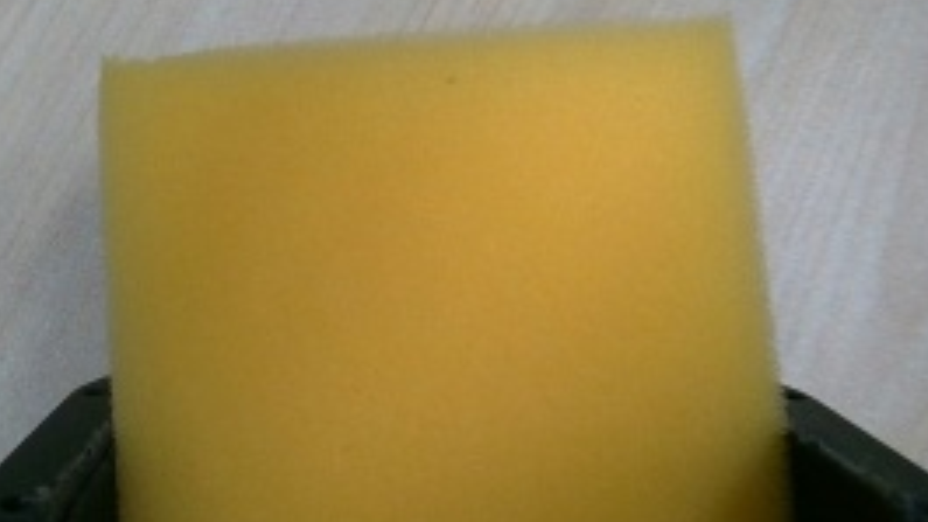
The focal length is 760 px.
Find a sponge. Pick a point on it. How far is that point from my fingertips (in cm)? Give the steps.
Where the fingertips would meet: at (429, 415), depth: about 11.4 cm
Sponge: at (435, 348), depth: about 7.4 cm
Forward = object depth - fingertip depth = 7.4 - 11.4 = -4.0 cm
Right of the fingertips: about -0.3 cm
Down from the fingertips: about -0.9 cm
Total distance = sqrt(forward^2 + right^2 + down^2) = sqrt((-4.0)^2 + (-0.3)^2 + (-0.9)^2) = 4.1 cm
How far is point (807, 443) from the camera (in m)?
0.078
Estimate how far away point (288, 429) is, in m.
0.074
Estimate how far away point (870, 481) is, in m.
0.070
